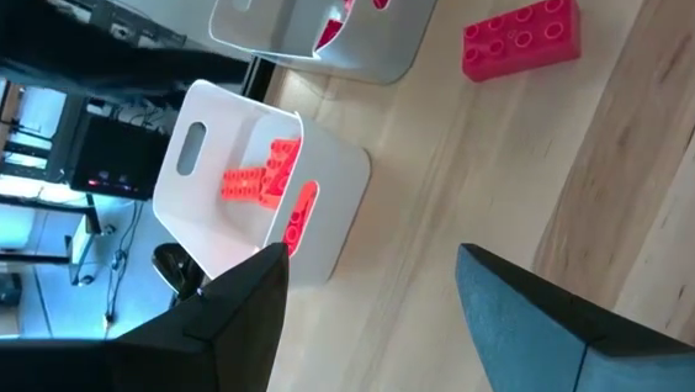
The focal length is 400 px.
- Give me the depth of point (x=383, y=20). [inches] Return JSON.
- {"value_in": 10.4}
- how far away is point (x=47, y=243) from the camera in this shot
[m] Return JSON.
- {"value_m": 3.472}
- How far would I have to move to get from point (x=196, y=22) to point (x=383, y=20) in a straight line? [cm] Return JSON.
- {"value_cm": 260.5}
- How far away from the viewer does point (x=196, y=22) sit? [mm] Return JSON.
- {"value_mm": 2477}
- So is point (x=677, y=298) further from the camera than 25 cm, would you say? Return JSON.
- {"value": false}
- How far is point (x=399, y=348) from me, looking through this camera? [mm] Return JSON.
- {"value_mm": 271}
